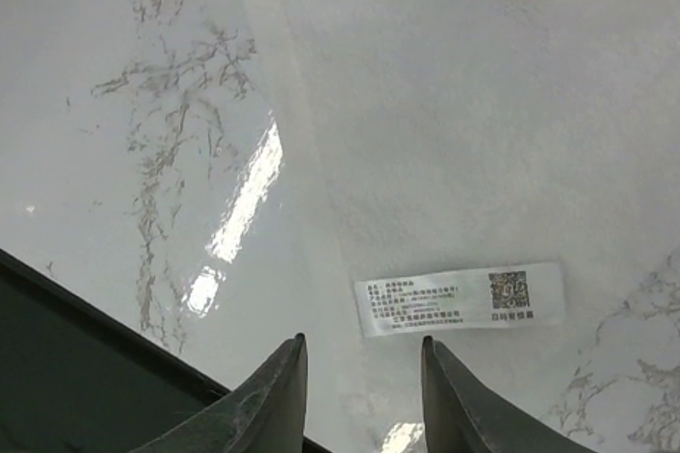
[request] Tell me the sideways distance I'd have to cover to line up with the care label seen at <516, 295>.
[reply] Right 2.6 inches.
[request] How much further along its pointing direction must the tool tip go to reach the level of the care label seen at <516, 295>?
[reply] ~2.8 inches.
